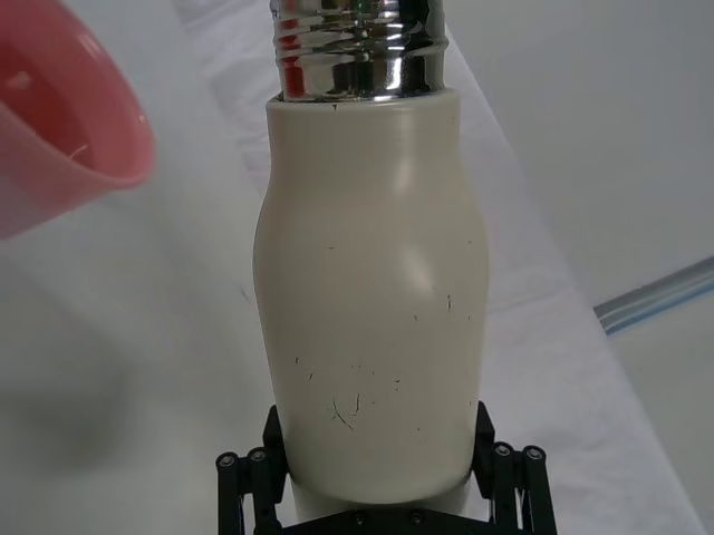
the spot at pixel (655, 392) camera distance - 73.4 cm.
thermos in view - Yes.
